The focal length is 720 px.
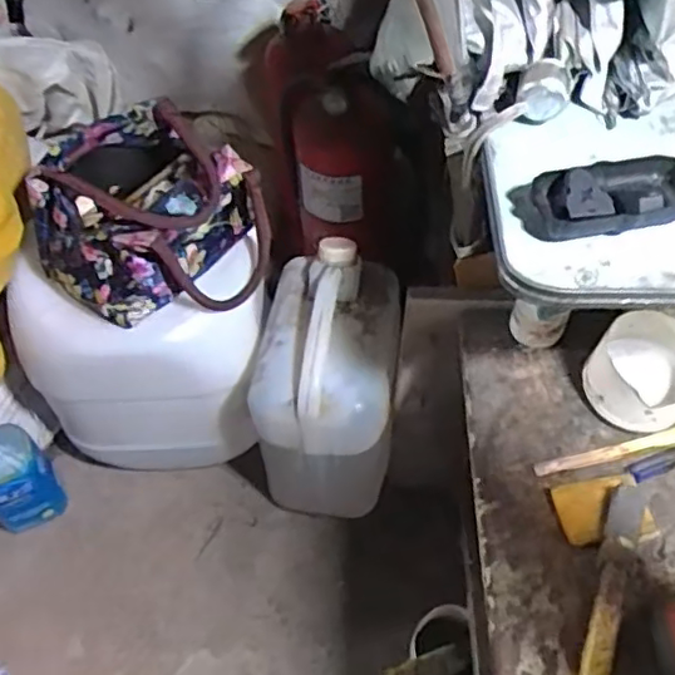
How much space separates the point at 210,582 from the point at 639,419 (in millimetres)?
579

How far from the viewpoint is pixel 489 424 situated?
62.7cm

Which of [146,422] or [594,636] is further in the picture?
[146,422]

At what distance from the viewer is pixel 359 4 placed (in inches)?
42.79

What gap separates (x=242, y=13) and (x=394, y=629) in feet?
2.864

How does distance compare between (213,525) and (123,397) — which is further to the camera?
(213,525)

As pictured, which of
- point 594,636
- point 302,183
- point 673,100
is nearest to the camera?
point 594,636

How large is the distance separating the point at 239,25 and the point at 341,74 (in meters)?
0.327

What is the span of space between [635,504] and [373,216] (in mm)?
520

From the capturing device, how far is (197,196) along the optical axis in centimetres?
72.0

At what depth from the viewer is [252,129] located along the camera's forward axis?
3.604ft

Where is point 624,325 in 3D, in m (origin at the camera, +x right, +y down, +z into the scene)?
(0.249, -0.010, 0.623)

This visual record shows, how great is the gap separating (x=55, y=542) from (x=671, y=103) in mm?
873

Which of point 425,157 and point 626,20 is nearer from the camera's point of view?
point 626,20

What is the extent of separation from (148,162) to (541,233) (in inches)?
19.94

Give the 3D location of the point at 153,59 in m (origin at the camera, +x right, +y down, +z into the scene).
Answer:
(-0.266, -0.402, 1.038)

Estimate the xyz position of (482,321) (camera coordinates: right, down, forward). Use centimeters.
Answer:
(14.0, -1.5, 69.0)

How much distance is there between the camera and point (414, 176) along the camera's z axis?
0.883 meters

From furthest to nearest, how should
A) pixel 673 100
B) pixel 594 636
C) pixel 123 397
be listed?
pixel 123 397 > pixel 673 100 > pixel 594 636

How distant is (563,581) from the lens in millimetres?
544

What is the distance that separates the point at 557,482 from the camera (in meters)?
0.589

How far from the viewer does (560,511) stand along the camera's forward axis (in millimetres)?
566

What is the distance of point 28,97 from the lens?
87.0 centimetres
